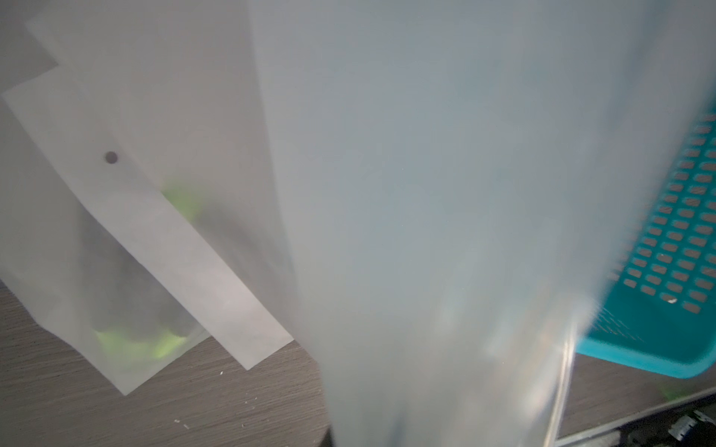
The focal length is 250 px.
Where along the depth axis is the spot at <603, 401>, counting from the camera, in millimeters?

341 mm

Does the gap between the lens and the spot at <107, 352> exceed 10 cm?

yes

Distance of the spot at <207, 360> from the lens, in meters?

0.251 m

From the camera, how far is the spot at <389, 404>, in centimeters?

6.5 cm

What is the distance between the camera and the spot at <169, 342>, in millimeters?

225 mm

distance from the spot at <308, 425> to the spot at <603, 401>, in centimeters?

39.3 cm

